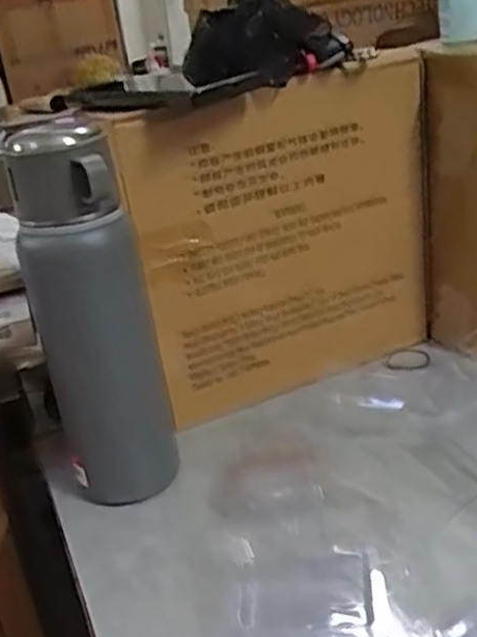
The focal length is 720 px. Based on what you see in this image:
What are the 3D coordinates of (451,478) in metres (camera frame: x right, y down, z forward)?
(0.157, 0.118, 0.530)

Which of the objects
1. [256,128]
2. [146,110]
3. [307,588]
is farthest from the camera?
[256,128]

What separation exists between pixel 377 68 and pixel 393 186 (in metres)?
0.102

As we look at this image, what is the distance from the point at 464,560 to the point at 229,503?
0.167 metres

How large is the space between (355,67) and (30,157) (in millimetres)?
283

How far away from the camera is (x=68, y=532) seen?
53.4cm

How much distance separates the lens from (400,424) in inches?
23.20

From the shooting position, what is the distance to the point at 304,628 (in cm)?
41.6

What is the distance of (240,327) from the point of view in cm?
63.2

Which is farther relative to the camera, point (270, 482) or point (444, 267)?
point (444, 267)

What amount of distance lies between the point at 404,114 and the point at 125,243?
291mm

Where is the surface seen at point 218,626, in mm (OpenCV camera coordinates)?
(-12, 185, 426)

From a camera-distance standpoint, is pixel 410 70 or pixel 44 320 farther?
pixel 410 70

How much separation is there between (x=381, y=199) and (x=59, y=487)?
0.373m

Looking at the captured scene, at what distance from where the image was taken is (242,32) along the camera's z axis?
56.4 centimetres

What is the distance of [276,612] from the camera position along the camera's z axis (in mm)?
430

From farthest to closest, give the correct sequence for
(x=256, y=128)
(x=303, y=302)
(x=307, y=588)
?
1. (x=303, y=302)
2. (x=256, y=128)
3. (x=307, y=588)

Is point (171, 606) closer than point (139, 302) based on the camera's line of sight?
Yes

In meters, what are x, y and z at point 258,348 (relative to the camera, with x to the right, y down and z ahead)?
(0.018, 0.027, 0.647)

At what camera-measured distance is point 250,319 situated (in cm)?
63.3

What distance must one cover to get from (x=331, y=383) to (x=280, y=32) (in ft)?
0.998

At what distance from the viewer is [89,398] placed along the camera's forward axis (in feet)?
1.916

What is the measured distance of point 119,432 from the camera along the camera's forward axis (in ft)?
1.935
